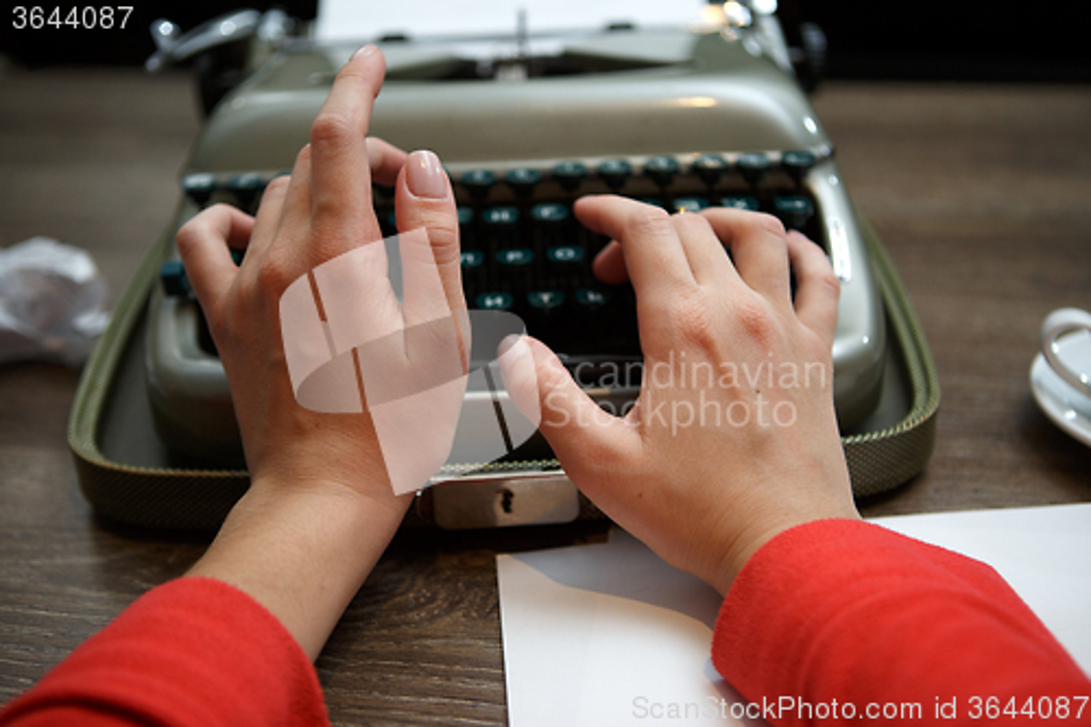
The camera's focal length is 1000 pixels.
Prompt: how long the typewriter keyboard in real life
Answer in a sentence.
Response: I'd say 9.8 in.

